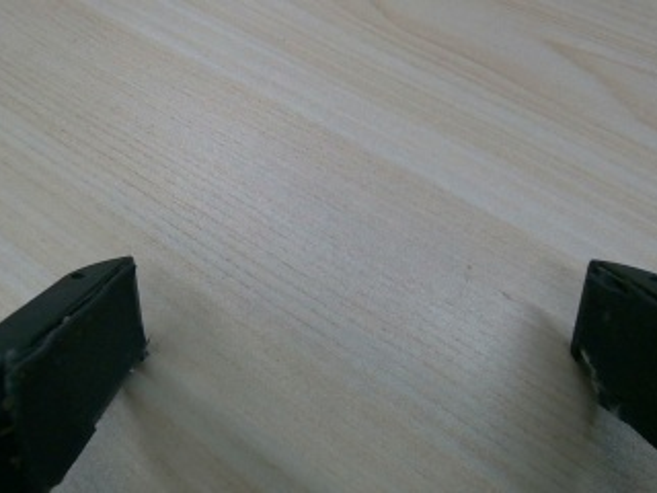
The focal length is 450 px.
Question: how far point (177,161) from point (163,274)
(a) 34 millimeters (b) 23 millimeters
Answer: a

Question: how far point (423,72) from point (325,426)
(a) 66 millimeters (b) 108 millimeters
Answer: b

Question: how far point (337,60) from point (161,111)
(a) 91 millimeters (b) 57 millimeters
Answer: b

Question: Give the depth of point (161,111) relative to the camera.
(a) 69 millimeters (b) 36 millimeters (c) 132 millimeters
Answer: c

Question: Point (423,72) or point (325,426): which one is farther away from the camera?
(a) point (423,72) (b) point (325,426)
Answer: a

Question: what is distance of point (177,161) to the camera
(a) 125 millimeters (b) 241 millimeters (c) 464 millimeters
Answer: a

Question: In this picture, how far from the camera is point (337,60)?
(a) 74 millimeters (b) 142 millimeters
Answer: b

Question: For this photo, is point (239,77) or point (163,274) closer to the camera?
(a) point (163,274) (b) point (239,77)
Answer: a

